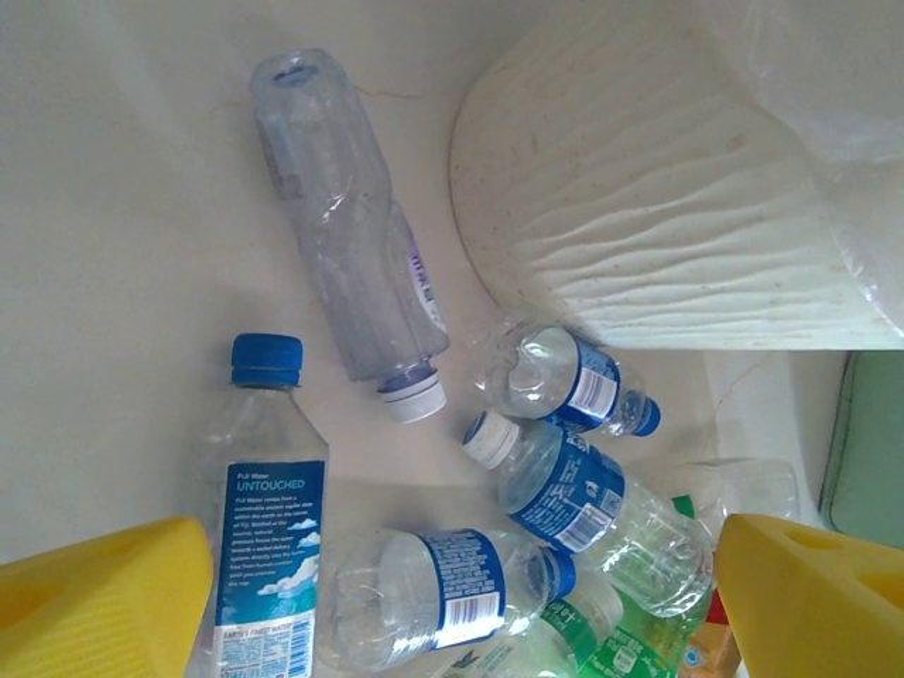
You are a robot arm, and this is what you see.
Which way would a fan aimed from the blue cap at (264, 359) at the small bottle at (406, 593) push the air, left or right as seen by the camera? Right.
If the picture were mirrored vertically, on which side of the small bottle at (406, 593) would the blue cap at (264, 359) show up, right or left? Left.
